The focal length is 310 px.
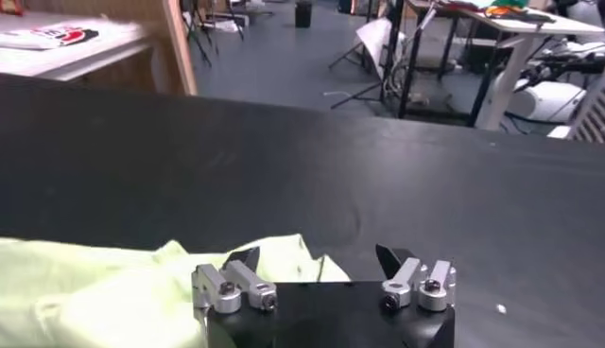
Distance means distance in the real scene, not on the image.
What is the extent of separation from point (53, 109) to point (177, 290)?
18.50 inches

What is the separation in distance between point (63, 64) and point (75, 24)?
0.292 metres

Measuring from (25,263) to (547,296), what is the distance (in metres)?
0.415

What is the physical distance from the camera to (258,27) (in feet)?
14.963

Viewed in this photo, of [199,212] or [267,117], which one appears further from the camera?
[267,117]

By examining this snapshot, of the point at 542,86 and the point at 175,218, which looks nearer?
the point at 175,218

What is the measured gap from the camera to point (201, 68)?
10.180 ft

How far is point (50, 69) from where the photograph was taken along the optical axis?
2.348 feet

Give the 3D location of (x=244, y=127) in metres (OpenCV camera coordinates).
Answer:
(-0.090, -0.078, 0.469)

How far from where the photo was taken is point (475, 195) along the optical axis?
0.354 metres

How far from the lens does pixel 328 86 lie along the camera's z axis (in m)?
2.776

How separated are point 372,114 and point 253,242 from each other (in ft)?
6.961

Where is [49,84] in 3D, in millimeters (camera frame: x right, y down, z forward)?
(-483, -179, 584)

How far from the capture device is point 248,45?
12.373ft

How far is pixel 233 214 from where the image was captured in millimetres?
323

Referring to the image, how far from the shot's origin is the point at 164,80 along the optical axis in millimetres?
1176

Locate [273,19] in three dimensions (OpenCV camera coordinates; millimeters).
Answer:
(-505, -2623, 5086)

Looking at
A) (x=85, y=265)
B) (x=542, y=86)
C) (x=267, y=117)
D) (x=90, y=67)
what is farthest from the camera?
(x=542, y=86)

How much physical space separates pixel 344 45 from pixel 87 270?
160.98 inches

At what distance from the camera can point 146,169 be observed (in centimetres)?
37.9

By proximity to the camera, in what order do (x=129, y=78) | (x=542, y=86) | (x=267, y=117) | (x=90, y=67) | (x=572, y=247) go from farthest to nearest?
(x=542, y=86) > (x=129, y=78) > (x=90, y=67) > (x=267, y=117) > (x=572, y=247)

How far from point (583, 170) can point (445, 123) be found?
1.951 m

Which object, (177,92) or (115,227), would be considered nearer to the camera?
(115,227)
